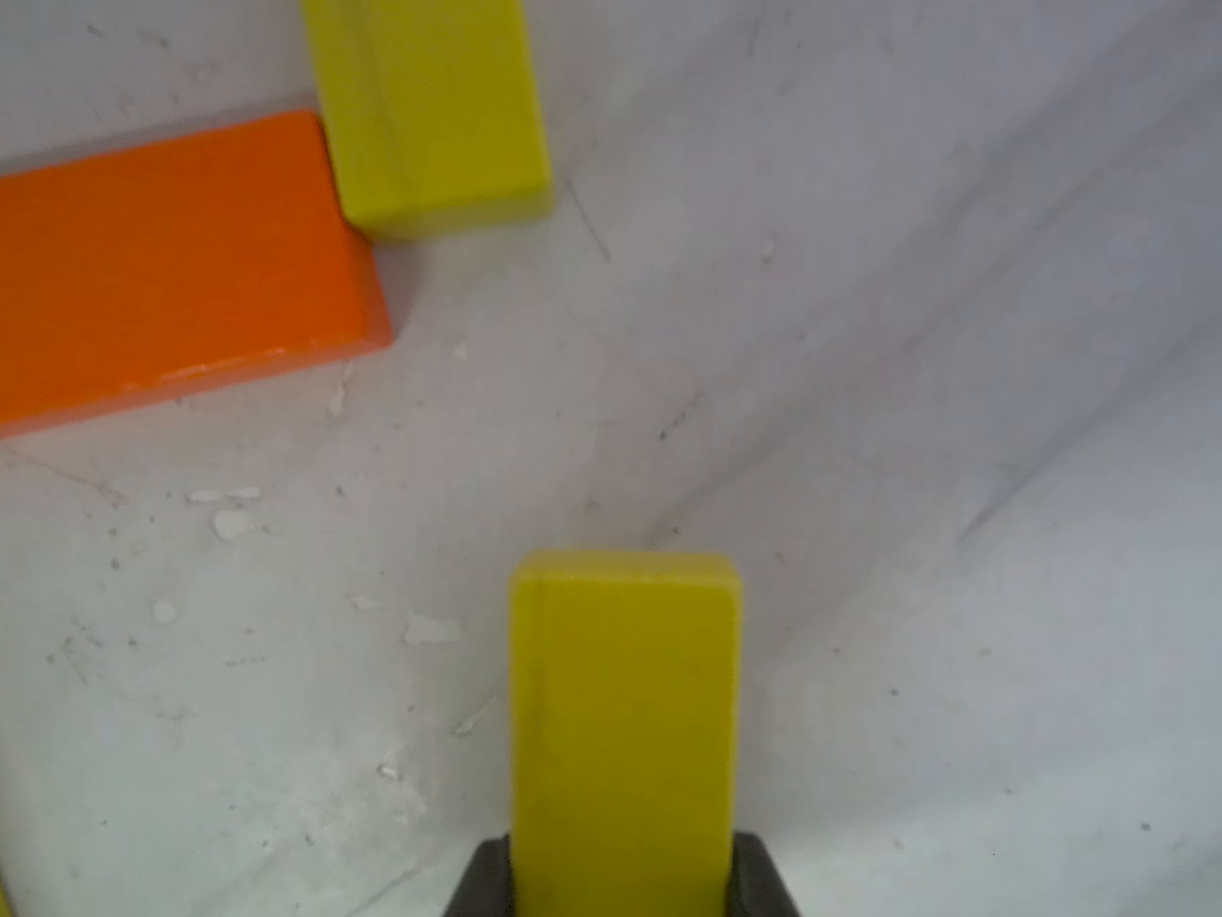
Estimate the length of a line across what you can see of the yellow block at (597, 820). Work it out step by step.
Actual size ≈ 2.7 cm
Edges: (513, 820), (730, 820)
Apparent size = 730 - 513 = 217 px
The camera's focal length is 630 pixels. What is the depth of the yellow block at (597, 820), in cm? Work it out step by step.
Distance = focal length × actual size / apparent size = 630 × 2.7 / 217 = 7.8 cm
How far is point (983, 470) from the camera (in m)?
0.109
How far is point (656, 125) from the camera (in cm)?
9.9
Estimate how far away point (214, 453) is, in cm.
10.1
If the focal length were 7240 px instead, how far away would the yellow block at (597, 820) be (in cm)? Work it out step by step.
Distance = focal length × actual size / apparent size = 7240 × 2.7 / 217 = 90.1 cm
